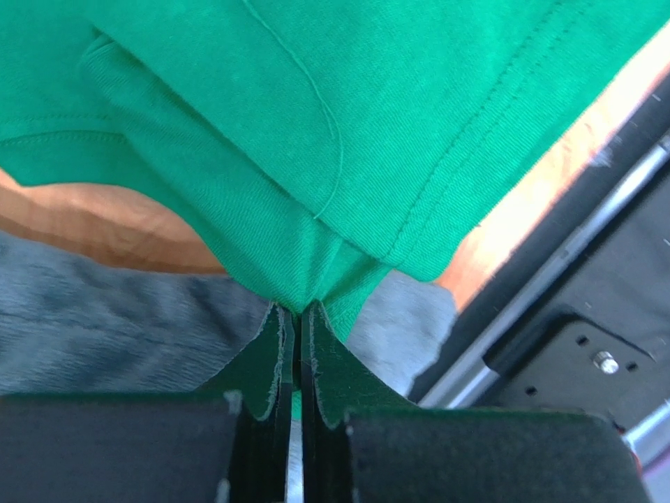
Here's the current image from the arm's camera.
Q: Distance of the surface at (344, 93) relative to the surface at (604, 311)?
1: 30 centimetres 2: 19 centimetres
A: 2
Q: How far is it from the surface at (325, 42) over to the surface at (668, 466)?
1: 34 centimetres 2: 19 centimetres
A: 1
Q: Depth reading at the surface at (221, 60)?
1: 9 centimetres 2: 15 centimetres
A: 2
Q: Find the distance between the surface at (656, 59) and the surface at (505, 339).
1: 26 centimetres 2: 15 centimetres 3: 9 centimetres 4: 45 centimetres
A: 2
